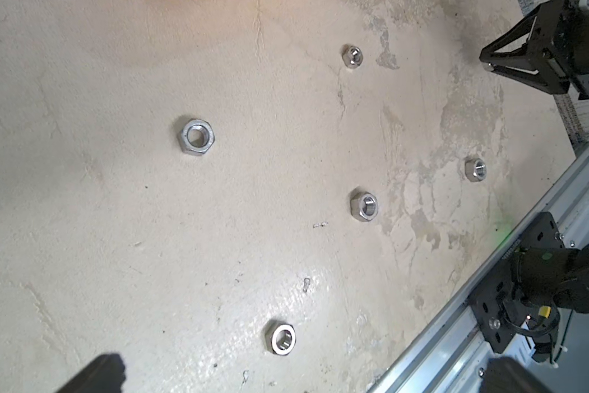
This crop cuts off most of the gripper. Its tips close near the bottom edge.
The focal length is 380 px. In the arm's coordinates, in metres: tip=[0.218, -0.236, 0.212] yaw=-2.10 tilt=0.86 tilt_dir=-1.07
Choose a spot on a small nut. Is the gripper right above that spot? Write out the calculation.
Small nut: pixel (365, 204)
Spot straight below the gripper: (162, 301)
Gap right in the image ~ 0.175 m
Gap up in the image ~ 0.073 m
Image right, in the arm's axes = (cos(yaw), sin(yaw)) = (cos(-2.10), sin(-2.10)) = (-0.505, -0.863)
Image up, in the arm's axes = (-sin(yaw), cos(yaw)) = (0.863, -0.505)
Move = gap right * image right + gap up * image up = 0.175 * (-0.505, -0.863) + 0.073 * (0.863, -0.505) = (-0.025, -0.188) m
Goal = tip + move = (0.218, -0.236) + (-0.025, -0.188) = (0.193, -0.424) m
Distance to move = sqrt((-0.025)**2 + (-0.188)**2) = 0.190 m
Lined up (within 0.02 m)? 0.190 >= 0.02, so no
